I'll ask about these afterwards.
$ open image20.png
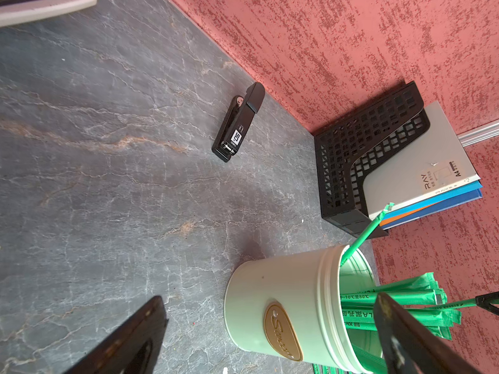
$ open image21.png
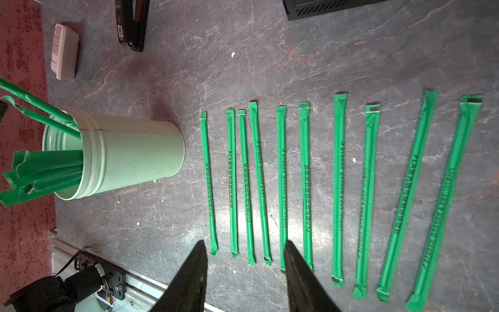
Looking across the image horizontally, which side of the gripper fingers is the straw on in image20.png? Right.
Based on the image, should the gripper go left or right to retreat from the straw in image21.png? Right.
